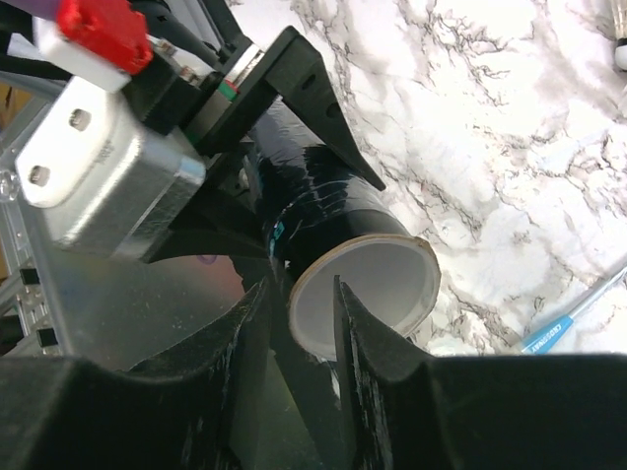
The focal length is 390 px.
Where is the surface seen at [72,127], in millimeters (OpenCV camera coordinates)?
(-64, -28, 102)

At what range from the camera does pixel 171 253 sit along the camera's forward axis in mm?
178

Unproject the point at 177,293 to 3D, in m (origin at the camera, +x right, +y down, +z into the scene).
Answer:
(-0.189, 0.081, 0.539)

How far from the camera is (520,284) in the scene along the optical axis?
35.9 centimetres

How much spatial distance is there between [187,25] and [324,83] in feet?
1.656

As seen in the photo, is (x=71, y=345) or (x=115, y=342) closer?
(x=115, y=342)

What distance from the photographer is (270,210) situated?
201mm

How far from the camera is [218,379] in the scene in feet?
0.232

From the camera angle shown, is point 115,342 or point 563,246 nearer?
point 563,246

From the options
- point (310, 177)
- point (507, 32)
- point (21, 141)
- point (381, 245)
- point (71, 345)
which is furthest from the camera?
point (21, 141)

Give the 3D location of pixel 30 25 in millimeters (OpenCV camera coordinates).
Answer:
(-104, -77, 142)

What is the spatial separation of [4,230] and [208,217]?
753 millimetres

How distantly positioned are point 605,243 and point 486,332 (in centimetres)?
12.9

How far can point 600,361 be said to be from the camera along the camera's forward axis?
0.034 meters

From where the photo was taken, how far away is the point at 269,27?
502mm

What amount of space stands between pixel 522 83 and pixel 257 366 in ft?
1.251

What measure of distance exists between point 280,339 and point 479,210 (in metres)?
0.265

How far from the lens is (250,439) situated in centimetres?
10.3

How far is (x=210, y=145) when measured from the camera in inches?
6.36

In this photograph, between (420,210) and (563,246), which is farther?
(420,210)

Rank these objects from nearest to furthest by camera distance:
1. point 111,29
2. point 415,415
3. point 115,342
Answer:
point 415,415 < point 111,29 < point 115,342

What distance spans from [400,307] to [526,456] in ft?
0.479

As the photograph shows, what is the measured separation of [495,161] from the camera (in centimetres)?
37.4
